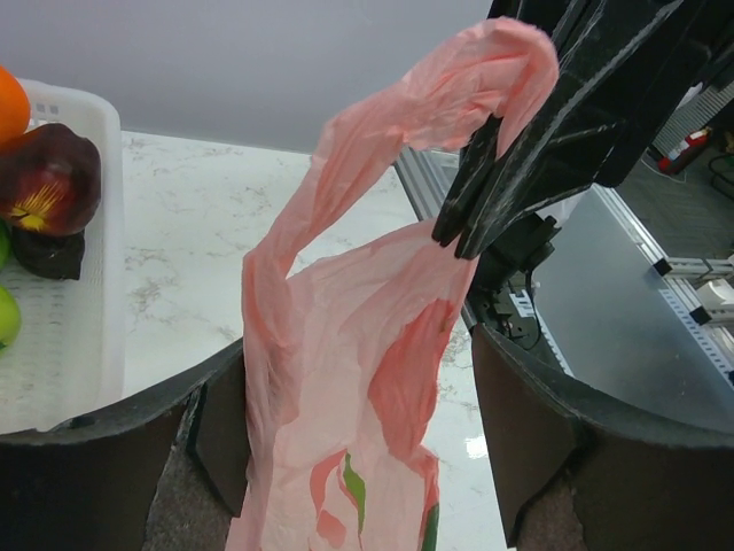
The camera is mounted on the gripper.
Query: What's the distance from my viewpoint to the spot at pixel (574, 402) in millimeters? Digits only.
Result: 86
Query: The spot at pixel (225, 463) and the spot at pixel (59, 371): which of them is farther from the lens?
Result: spot at pixel (59, 371)
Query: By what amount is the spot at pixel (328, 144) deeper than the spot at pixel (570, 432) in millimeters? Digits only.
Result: 22
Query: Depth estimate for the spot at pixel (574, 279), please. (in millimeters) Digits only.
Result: 749
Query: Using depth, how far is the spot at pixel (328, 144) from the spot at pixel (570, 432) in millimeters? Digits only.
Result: 73
